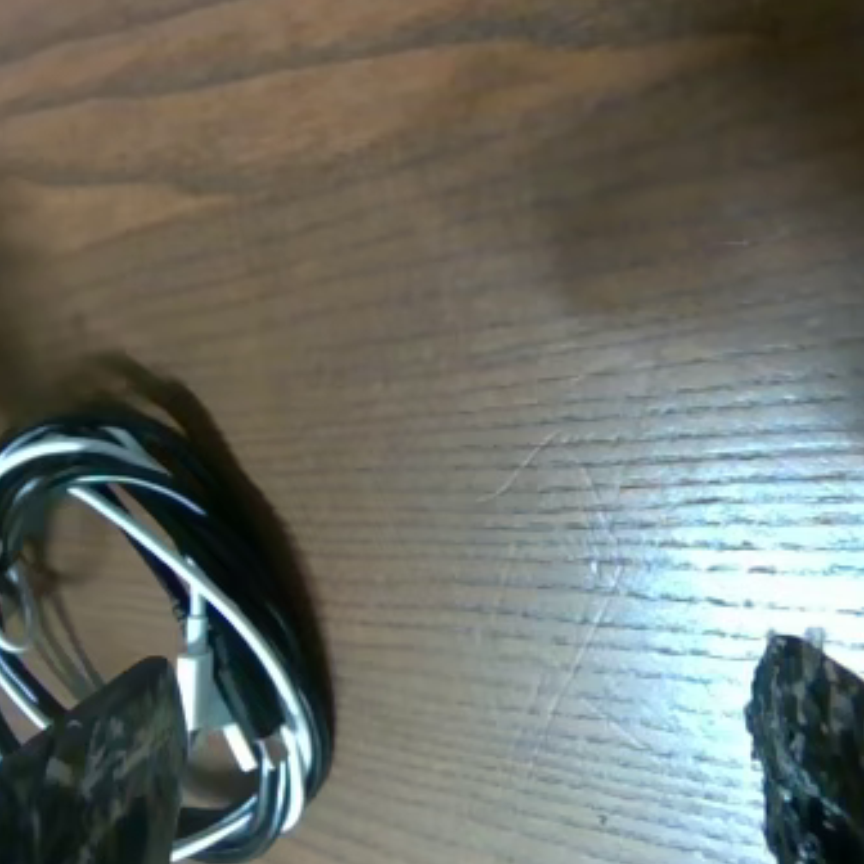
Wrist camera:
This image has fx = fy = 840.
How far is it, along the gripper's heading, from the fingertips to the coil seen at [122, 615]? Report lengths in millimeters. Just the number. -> 119
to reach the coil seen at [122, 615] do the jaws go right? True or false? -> false
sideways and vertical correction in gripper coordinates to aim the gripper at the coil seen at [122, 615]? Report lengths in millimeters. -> left 92 and down 73
